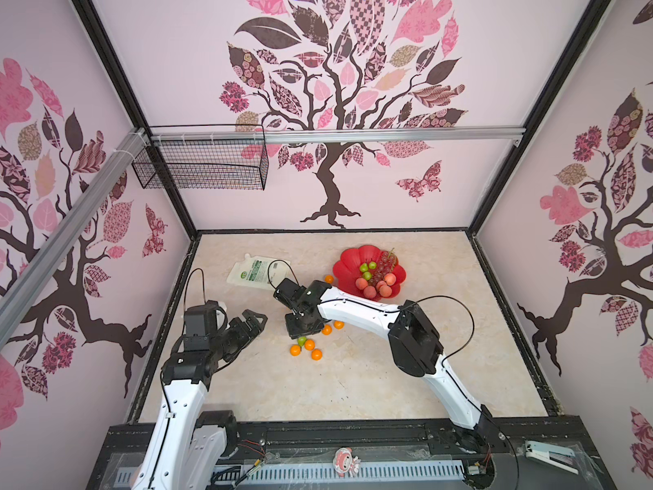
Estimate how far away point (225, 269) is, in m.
1.11
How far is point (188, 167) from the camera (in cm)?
122.1
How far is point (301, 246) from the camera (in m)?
1.19
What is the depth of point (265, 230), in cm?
126.9
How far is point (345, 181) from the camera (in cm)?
111.2
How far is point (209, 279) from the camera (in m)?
1.09
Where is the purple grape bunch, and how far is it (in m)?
(388, 260), 1.058 m
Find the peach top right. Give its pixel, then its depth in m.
(390, 279), 1.028 m
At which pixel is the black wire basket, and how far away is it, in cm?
(172, 156), 95.5 cm
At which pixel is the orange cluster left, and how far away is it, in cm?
(295, 350), 89.1 cm
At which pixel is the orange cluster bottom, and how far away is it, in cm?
(316, 354), 88.4 cm
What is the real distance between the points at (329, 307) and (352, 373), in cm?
33.6
